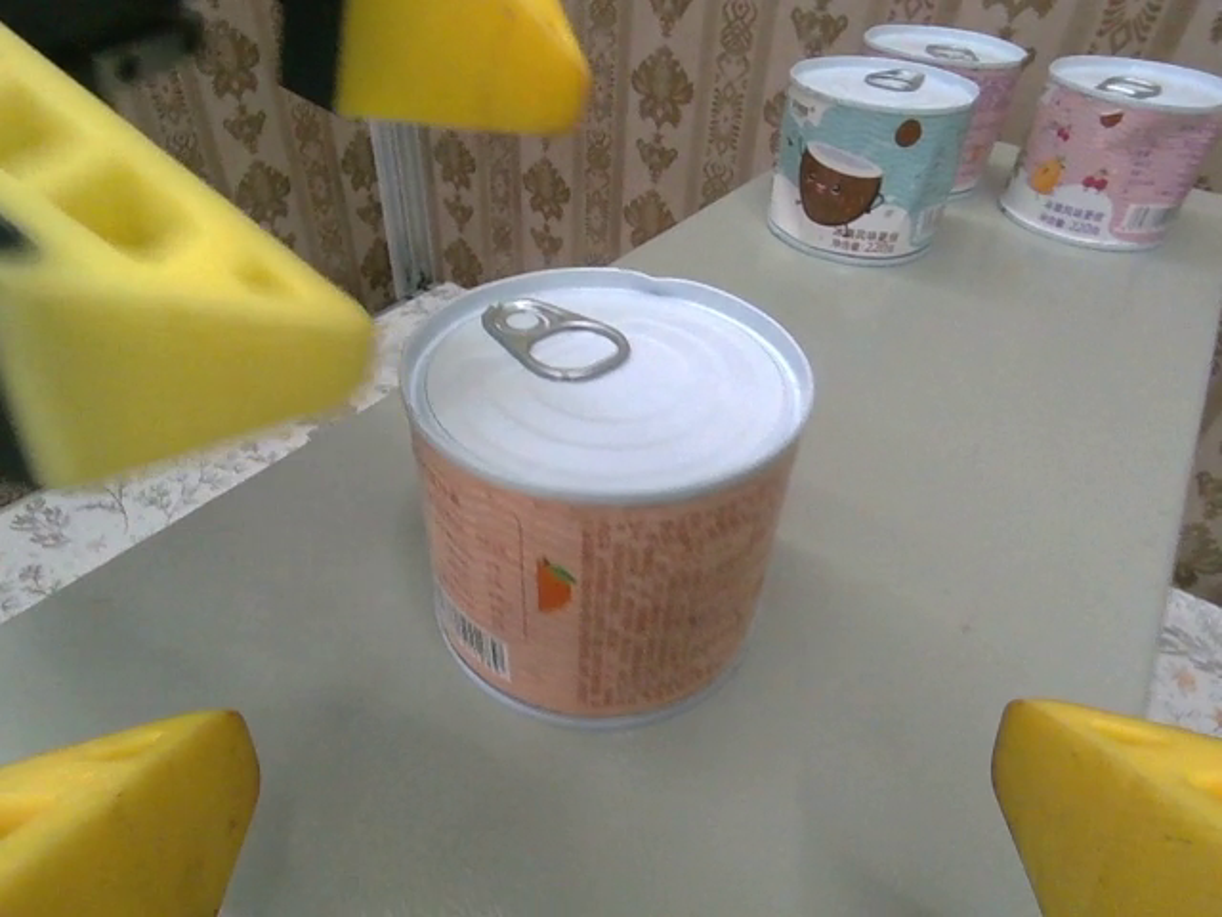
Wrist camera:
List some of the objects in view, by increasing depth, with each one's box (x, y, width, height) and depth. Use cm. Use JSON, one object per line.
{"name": "orange tin can", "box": [401, 267, 414, 459], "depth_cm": 11.9}
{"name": "teal tin can", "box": [769, 55, 211, 209], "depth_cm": 28.2}
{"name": "pink tin can", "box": [1001, 55, 221, 195], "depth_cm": 30.5}
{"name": "pink tin can", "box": [863, 23, 164, 174], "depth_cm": 32.7}
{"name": "brown patterned curtain", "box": [420, 0, 802, 285], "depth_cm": 69.8}

